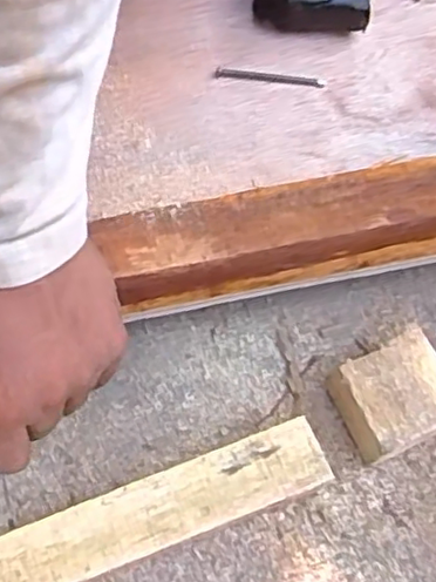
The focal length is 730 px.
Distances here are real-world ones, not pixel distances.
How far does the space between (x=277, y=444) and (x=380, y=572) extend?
0.104 metres

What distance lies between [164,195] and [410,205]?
0.152 metres

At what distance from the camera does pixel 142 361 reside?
47.4 cm

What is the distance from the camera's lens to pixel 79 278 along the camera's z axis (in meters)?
0.355

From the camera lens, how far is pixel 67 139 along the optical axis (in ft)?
1.020

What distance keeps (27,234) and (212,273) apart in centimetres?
11.7

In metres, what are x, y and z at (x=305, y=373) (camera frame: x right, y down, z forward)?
(0.055, 0.052, 0.471)

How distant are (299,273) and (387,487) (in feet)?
0.452

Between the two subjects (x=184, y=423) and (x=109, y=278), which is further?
(x=184, y=423)

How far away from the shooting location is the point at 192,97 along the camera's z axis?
49.8 cm

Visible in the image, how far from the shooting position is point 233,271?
0.407m

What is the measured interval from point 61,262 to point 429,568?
0.890 ft

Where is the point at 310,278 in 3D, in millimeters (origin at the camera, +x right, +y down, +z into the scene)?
(54, -7, 442)

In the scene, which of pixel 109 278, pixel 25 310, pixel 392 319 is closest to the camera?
pixel 25 310

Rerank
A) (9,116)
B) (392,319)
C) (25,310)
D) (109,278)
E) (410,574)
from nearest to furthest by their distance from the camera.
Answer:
(9,116) → (25,310) → (109,278) → (410,574) → (392,319)

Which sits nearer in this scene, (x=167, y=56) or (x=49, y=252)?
(x=49, y=252)

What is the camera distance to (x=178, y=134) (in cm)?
48.1

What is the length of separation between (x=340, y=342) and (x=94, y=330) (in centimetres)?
18.9

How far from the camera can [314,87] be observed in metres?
0.493

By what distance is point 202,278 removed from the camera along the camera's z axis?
0.409 metres

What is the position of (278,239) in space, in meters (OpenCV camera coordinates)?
(0.032, -0.027, 0.392)

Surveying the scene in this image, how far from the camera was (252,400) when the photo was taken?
1.531ft

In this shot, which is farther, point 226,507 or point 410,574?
point 410,574
